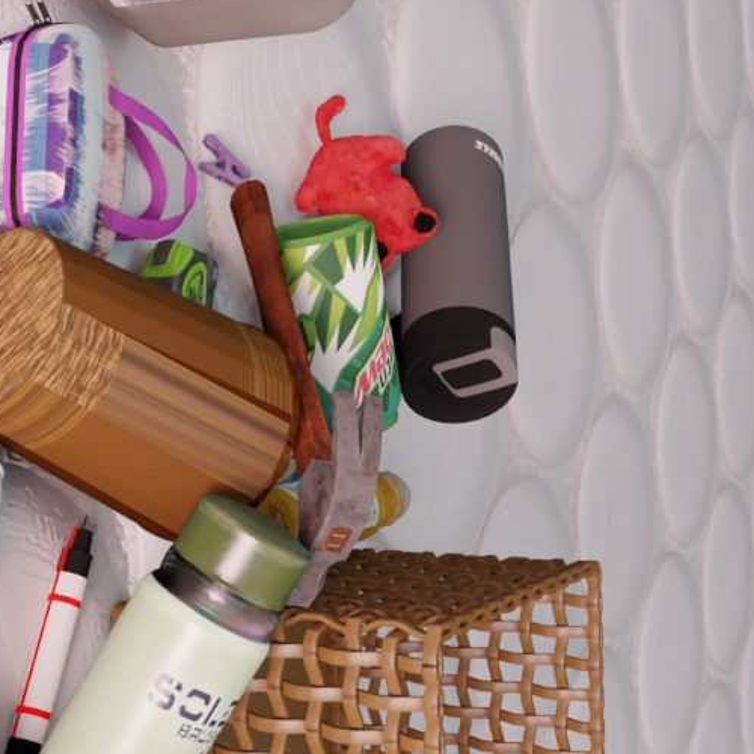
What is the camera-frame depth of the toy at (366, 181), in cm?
101.8
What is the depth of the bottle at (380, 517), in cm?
96.8
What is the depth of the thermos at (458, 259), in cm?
104.5
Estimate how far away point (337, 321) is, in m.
0.914
